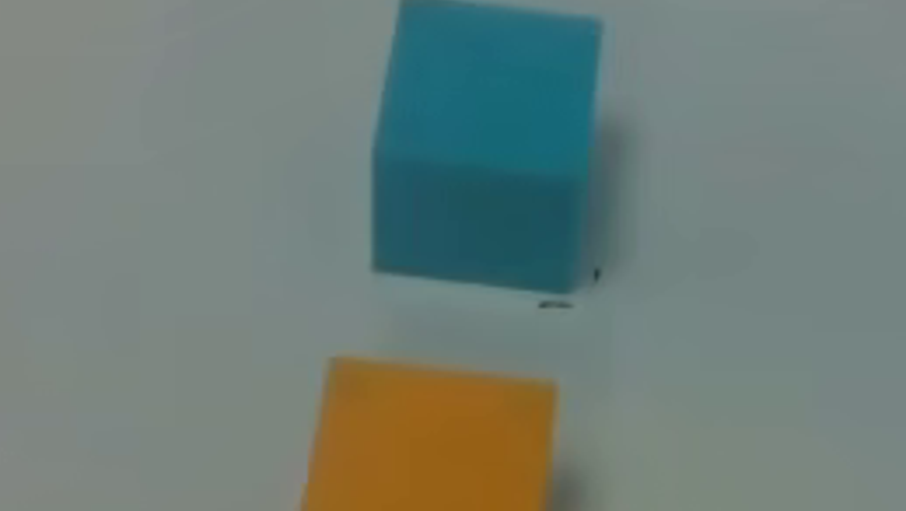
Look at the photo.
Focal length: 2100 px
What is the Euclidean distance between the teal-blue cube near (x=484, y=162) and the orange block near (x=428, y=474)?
6.8 centimeters.
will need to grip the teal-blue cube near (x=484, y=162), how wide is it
4.0 centimeters.
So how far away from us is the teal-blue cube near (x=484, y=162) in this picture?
39.2 centimeters.
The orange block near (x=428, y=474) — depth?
35.5 centimeters.
